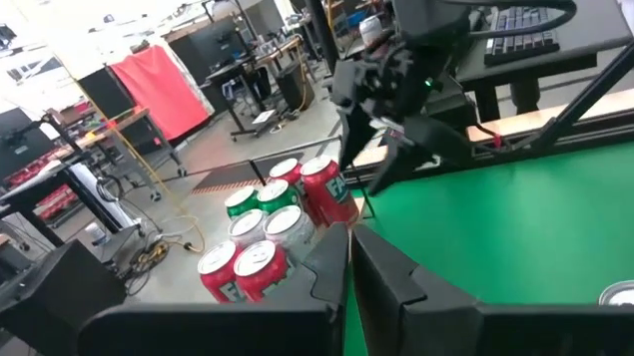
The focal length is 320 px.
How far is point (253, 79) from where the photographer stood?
456.2 centimetres

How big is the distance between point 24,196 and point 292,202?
305.7 cm

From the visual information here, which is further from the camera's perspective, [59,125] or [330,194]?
[59,125]

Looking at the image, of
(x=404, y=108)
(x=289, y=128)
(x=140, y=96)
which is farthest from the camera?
(x=140, y=96)

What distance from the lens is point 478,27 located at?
3.308 feet

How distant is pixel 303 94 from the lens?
4.463 metres

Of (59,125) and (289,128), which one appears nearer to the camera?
(59,125)

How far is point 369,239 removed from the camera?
90 millimetres

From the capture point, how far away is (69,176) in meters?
2.839

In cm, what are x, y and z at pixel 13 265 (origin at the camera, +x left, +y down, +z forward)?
(204.1, 59.1, 216.1)

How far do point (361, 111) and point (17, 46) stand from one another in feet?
19.240

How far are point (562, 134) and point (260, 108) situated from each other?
14.722 feet

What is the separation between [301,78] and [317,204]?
4.217 metres

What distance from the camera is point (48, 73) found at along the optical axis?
14.891 feet

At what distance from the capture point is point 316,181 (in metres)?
0.509

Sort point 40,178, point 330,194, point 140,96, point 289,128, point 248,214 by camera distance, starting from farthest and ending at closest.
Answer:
point 140,96
point 289,128
point 40,178
point 330,194
point 248,214

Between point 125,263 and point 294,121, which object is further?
point 294,121

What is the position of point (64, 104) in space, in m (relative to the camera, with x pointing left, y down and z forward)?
(3.669, -1.072, 4.672)

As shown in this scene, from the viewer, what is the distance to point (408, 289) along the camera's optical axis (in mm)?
62

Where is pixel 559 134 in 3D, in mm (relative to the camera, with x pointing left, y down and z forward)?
(-406, -74, 534)

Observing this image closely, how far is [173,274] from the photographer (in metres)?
2.411

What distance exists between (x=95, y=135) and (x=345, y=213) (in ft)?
12.579

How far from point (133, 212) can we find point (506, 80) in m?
3.883
